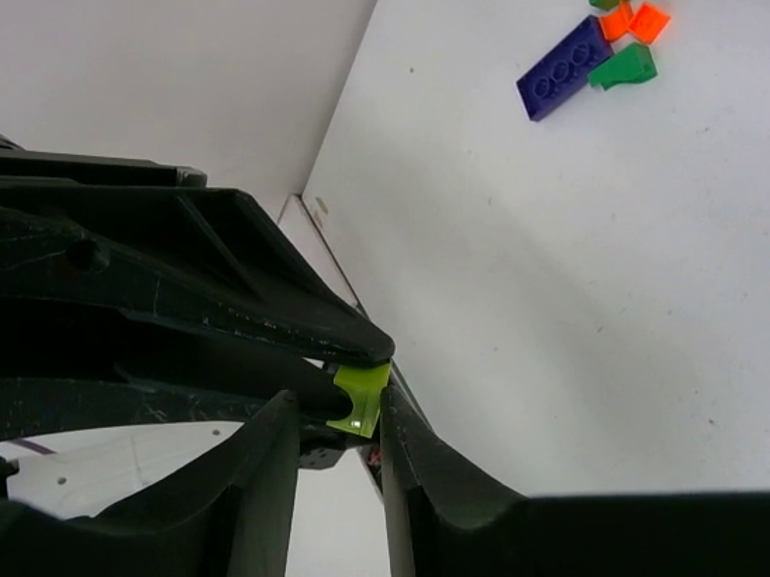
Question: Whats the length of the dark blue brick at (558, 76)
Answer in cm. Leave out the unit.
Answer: 6.4

